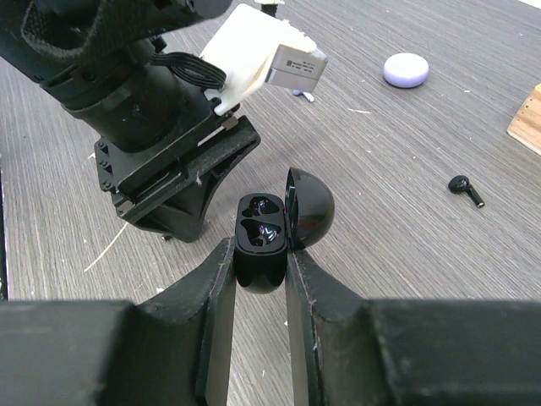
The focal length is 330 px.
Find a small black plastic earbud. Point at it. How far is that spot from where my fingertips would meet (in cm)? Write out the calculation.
Where the fingertips would meet: at (261, 246), depth: about 14.9 cm
Small black plastic earbud: at (459, 185), depth: about 28.3 cm
Forward = object depth - fingertip depth = 28.3 - 14.9 = 13.4 cm
Right of the fingertips: about 16.9 cm
Down from the fingertips: about -3.6 cm
Straight-line distance = sqrt(forward^2 + right^2 + down^2) = sqrt(13.4^2 + 16.9^2 + (-3.6)^2) = 21.9 cm
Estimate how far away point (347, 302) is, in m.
0.078
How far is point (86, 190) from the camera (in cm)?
33.0
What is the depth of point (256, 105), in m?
0.383
